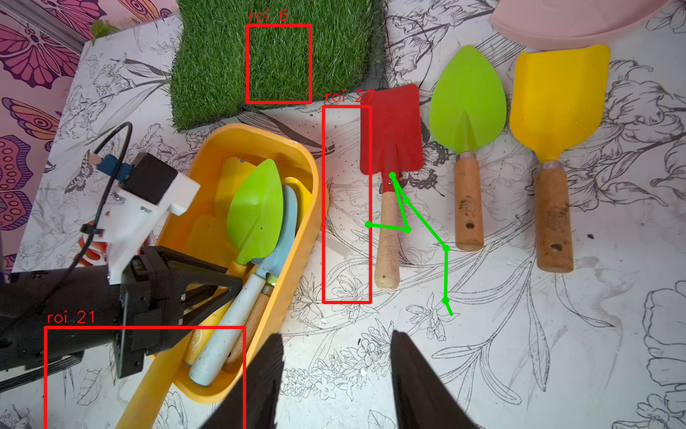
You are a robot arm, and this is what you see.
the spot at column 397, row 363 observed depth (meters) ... 0.089
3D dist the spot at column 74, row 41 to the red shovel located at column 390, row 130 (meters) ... 0.810
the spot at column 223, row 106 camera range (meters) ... 0.343
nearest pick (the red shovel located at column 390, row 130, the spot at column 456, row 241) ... spot at column 456, row 241
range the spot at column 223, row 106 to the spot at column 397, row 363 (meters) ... 0.367
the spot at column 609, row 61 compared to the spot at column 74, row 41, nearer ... spot at column 609, row 61
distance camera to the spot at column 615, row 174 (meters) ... 0.207
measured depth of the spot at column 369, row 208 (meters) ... 0.269
